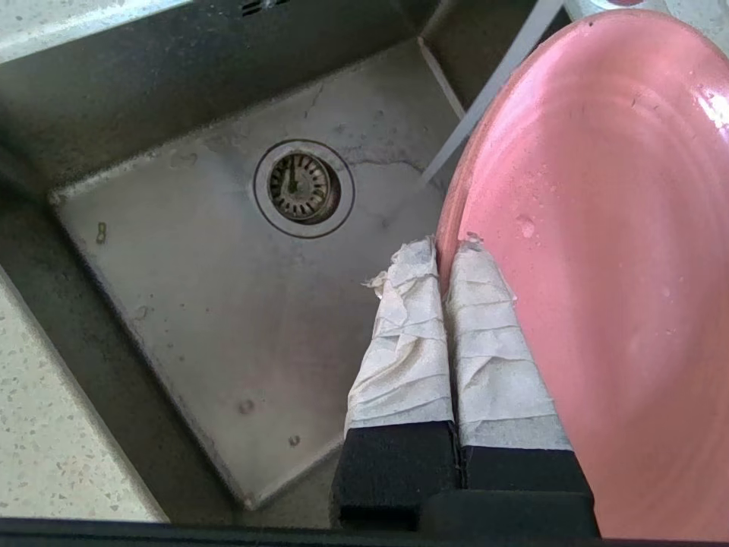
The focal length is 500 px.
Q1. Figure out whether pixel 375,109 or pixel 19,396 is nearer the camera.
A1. pixel 19,396

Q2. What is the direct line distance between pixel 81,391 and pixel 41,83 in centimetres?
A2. 22.7 cm

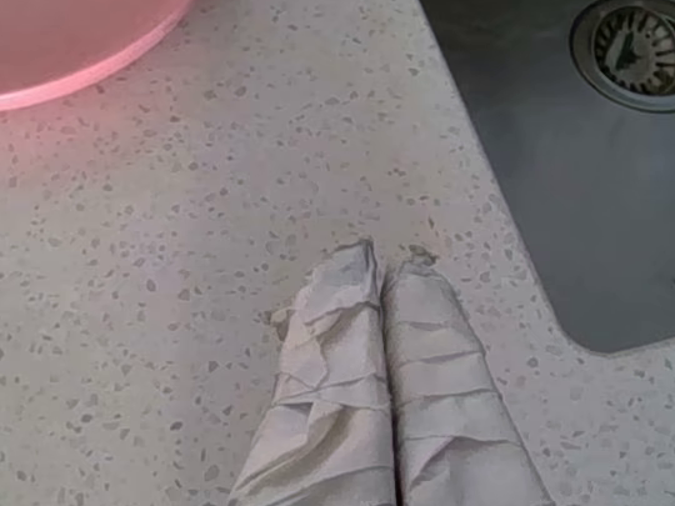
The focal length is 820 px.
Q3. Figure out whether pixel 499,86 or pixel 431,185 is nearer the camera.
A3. pixel 431,185

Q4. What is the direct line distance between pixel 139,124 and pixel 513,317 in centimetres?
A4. 16.4 cm

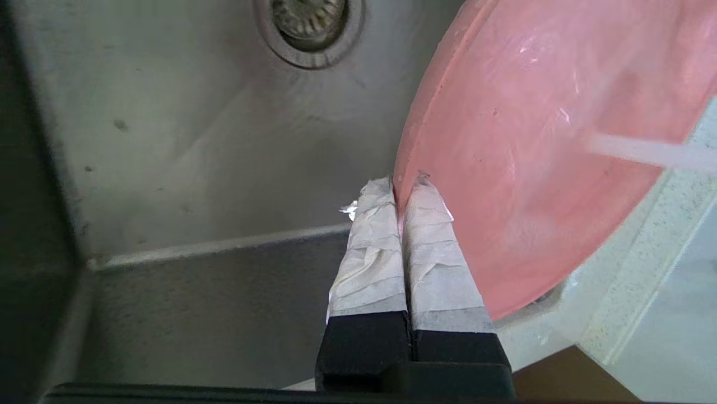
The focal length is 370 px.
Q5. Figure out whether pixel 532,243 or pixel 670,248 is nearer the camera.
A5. pixel 532,243

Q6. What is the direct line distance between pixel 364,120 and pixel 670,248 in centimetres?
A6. 39.2 cm

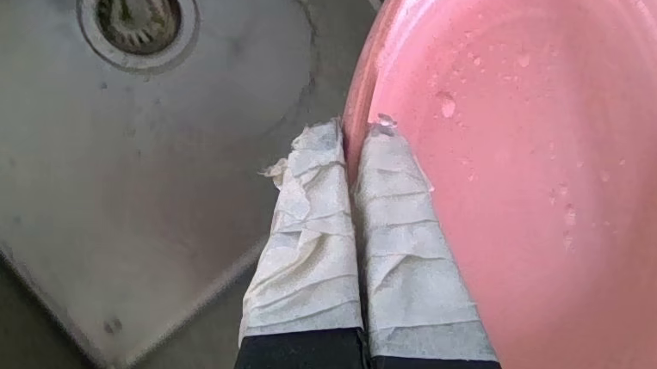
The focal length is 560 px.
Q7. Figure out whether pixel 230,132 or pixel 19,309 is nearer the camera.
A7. pixel 19,309

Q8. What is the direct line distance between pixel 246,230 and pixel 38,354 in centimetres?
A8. 23.3 cm

